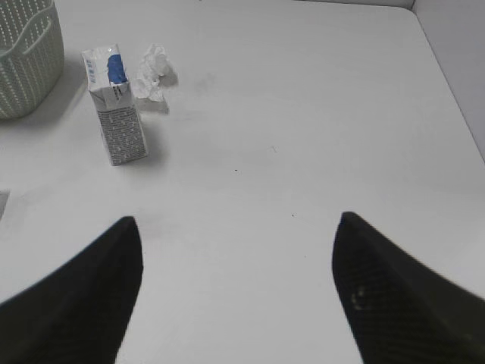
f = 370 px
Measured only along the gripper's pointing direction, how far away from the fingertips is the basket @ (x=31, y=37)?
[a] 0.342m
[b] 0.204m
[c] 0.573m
[a] 0.342m
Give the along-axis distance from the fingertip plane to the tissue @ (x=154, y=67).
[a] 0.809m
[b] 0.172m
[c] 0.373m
[c] 0.373m
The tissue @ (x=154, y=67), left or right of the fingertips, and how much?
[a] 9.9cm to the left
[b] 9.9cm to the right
[a] 9.9cm to the left
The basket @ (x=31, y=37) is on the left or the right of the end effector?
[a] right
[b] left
[b] left
